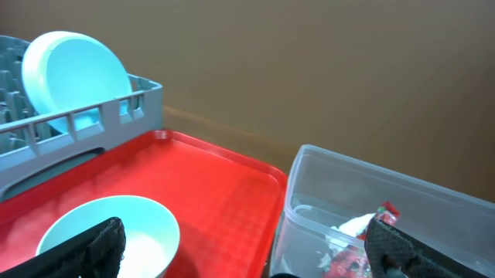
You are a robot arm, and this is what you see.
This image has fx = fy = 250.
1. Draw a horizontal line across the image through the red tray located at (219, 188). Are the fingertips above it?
Nope.
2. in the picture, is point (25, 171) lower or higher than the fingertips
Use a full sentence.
Point (25, 171) is higher in the picture.
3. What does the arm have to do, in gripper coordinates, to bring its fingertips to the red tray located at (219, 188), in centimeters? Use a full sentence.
Measured from the fingertips in the gripper frame, the red tray located at (219, 188) lies 4.4 centimeters to the left, 17.4 centimeters down and 26.7 centimeters forward.
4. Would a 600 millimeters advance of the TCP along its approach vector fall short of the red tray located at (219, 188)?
Nope
